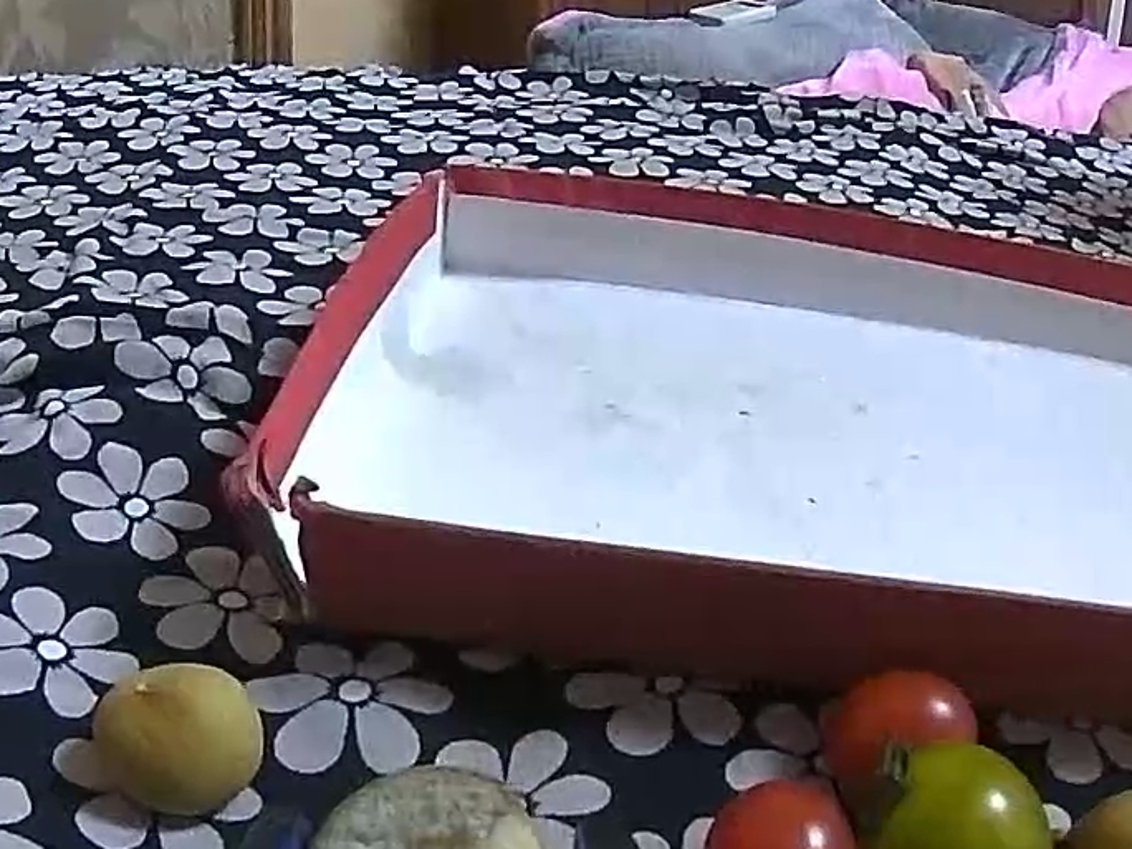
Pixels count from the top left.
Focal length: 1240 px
> To list the green tomato at pixel (959, 839) ahead of the small tan round fruit at pixel (176, 740) when naming things across the image from one edge to the other, which edge, left or right, do you begin at?
right
> Counting objects from the left edge of the photo, would the small tan round fruit at pixel (176, 740) be counted before the green tomato at pixel (959, 839)?
yes
